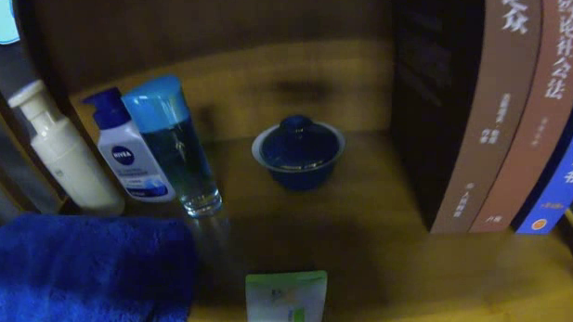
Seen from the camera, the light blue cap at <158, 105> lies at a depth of 17.6 centimeters.
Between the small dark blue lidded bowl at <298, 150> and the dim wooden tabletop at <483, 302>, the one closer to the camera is the dim wooden tabletop.
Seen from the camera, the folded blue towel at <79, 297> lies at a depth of 12.7 centimeters.
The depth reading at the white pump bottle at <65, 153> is 21.0 centimeters.
